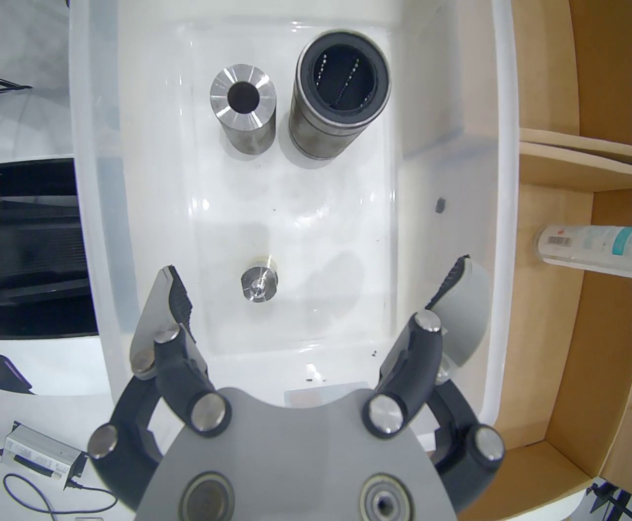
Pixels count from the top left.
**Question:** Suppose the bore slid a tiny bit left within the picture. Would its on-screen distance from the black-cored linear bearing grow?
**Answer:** yes

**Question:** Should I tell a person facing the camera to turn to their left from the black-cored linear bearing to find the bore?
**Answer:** no

